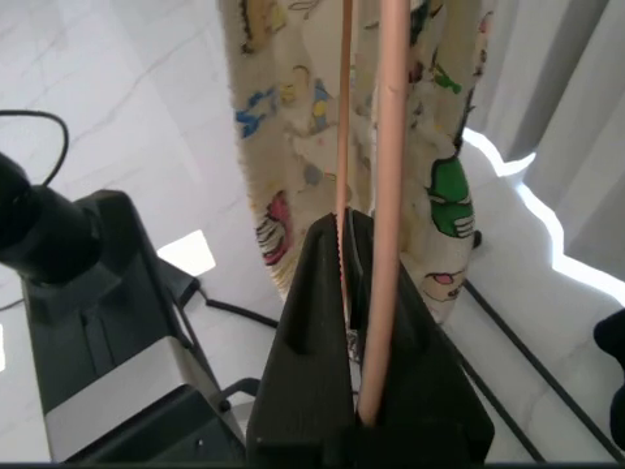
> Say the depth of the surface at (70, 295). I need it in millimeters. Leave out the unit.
423
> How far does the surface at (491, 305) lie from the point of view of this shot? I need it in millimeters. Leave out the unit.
1101
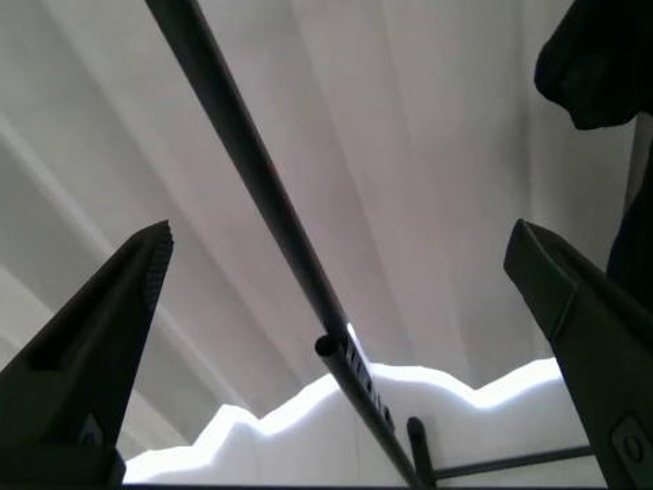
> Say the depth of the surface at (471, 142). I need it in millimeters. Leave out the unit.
655
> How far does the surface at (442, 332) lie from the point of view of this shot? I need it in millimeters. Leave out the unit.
1001
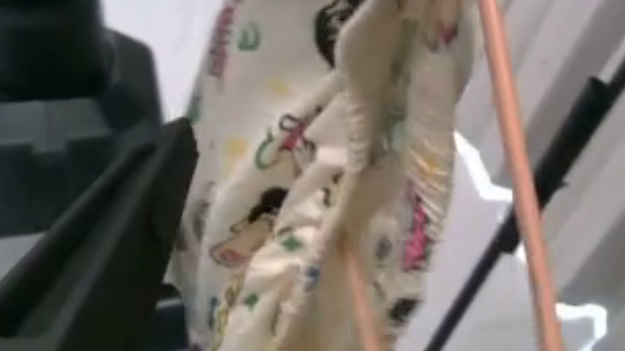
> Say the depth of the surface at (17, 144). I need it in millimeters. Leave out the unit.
458
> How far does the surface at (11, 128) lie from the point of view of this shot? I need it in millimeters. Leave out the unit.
462
